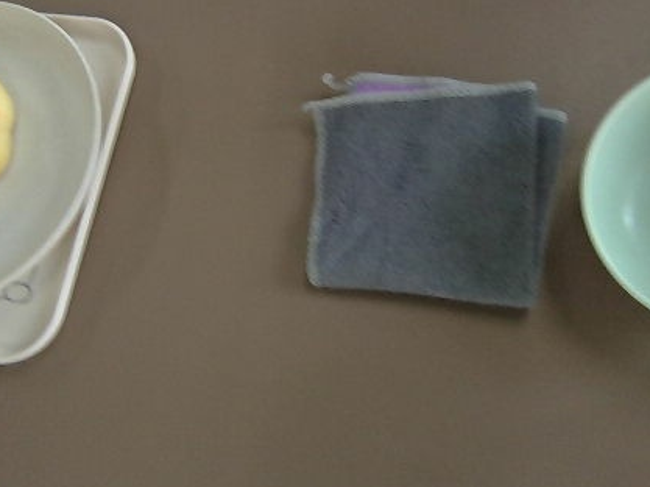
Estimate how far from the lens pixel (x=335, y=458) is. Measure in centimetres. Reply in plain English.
From where the picture was taken, pixel (x=335, y=458) is about 39.4 cm away.
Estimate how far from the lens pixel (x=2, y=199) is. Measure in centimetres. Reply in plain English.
From where the picture was taken, pixel (x=2, y=199) is about 46.1 cm away.
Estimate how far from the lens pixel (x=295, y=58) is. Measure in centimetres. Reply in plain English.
From where the picture was taken, pixel (x=295, y=58) is about 45.0 cm away.
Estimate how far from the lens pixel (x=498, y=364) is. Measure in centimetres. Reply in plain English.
From where the picture was taken, pixel (x=498, y=364) is about 38.4 cm away.
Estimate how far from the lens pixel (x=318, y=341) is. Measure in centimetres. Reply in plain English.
From where the picture was taken, pixel (x=318, y=341) is about 40.9 cm away.
